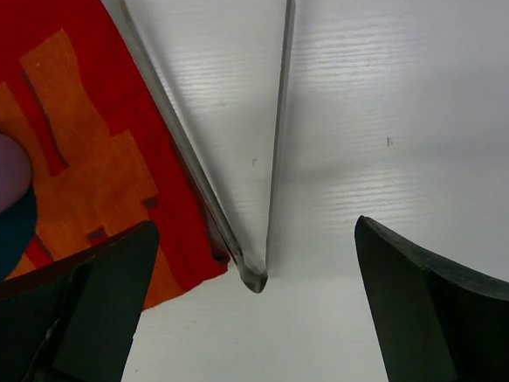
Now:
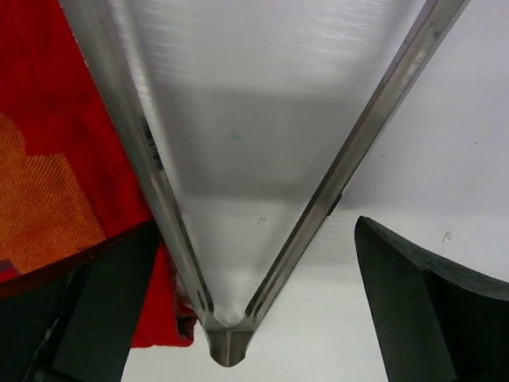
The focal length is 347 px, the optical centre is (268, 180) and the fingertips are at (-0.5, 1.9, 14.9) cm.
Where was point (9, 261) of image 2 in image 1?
[102, 227]
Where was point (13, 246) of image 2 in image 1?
[104, 210]
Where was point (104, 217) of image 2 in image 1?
[154, 171]
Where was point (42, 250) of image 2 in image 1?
[120, 210]
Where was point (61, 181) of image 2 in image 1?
[129, 149]
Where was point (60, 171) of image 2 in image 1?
[128, 142]
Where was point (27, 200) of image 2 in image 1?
[111, 169]
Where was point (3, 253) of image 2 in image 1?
[98, 219]
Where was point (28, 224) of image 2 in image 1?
[112, 186]
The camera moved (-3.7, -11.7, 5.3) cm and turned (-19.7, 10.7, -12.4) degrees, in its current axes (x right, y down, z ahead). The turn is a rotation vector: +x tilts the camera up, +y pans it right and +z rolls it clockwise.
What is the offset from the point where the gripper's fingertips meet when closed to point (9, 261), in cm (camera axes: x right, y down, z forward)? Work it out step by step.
Match in image 1: (102, 227)
Lens distortion: small
With the camera's turn undone = (102, 227) rotated by (19.7, -10.7, 12.4) degrees = (12, 54)
Shift in y = 54 - 261 = -207 px
Pixels from centre = 54 - 180 = -126 px
Depth = (focal length * move down - pixels from centre * move ahead) / shift = (347 * (-11.7) - (-126) * 5.3) / (-207) = (-4059.9 - (-667.8)) / (-207) = -3392.1 / (-207) = 16.4 cm
Right of the camera ≈ -12.5 cm
Down from the camera ≈ 3.9 cm
Offset = (right, down, depth) - fingertips = (-12.5, 3.9, 16.4) - (-0.5, 1.9, 14.9) = (-12.0, 2.0, 1.5) cm
Is that point where the fingertips would close? no
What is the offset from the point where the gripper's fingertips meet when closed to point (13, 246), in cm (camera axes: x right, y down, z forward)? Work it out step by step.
Match in image 1: (104, 210)
Lens distortion: small
With the camera's turn undone = (104, 210) rotated by (19.7, -10.7, 12.4) degrees = (15, 34)
Shift in y = 34 - 246 = -212 px
Pixels from centre = 34 - 180 = -146 px
Depth = (focal length * move down - pixels from centre * move ahead) / shift = (347 * (-11.7) - (-146) * 5.3) / (-212) = (-4059.9 - (-773.8)) / (-212) = -3286.1 / (-212) = 15.5 cm
Right of the camera ≈ -11.6 cm
Down from the camera ≈ 3.0 cm
Offset = (right, down, depth) - fingertips = (-11.6, 3.0, 15.5) - (-0.5, 1.9, 14.9) = (-11.1, 1.1, 0.6) cm
Is that point where the fingertips would close? no
